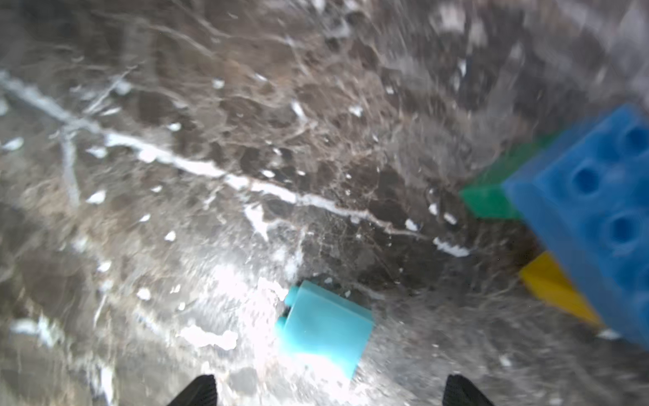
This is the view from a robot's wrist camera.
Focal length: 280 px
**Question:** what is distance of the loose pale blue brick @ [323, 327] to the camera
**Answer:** About 0.13 metres from the camera.

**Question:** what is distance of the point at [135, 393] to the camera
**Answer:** About 0.15 metres from the camera.

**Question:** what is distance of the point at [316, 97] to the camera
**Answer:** About 0.15 metres from the camera.

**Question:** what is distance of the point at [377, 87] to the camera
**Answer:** About 0.14 metres from the camera.

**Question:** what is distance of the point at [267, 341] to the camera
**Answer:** About 0.15 metres from the camera.

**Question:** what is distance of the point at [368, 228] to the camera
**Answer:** About 0.14 metres from the camera.

